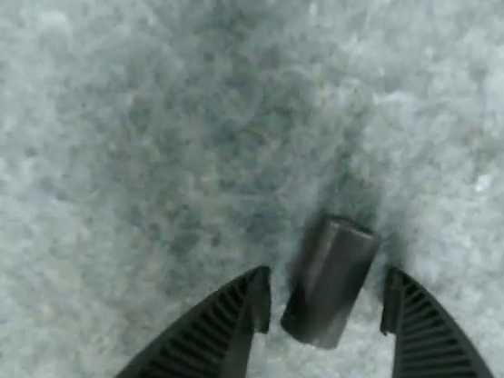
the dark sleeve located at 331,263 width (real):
0.021 metres.
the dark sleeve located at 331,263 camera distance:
0.115 metres.
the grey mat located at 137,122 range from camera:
0.130 metres.
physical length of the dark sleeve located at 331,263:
0.038 metres.
